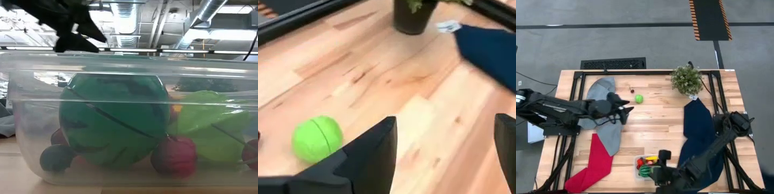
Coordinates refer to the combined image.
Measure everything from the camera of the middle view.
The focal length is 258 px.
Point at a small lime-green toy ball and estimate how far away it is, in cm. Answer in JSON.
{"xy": [317, 139], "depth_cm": 26.2}
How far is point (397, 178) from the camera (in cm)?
29.4
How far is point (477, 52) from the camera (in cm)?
48.9
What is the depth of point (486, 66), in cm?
46.9
